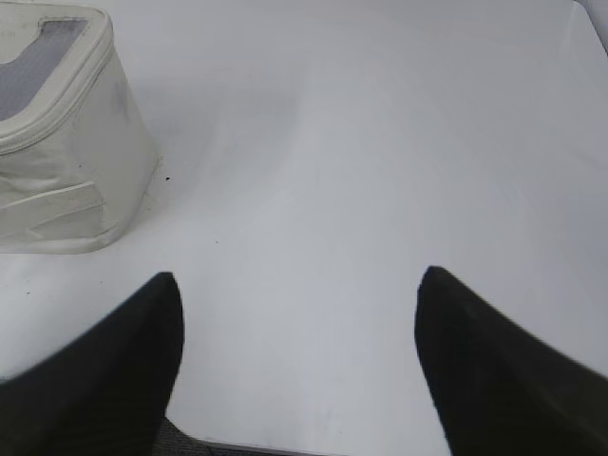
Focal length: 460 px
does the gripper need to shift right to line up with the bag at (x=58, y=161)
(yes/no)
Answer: No.
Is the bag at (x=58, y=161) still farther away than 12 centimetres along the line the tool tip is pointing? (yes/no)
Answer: Yes.
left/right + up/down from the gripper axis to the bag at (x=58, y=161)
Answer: Left: 16.2 centimetres and down: 2.9 centimetres.
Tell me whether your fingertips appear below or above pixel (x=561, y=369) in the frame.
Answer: Above.
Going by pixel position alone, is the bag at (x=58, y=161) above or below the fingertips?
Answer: Above.
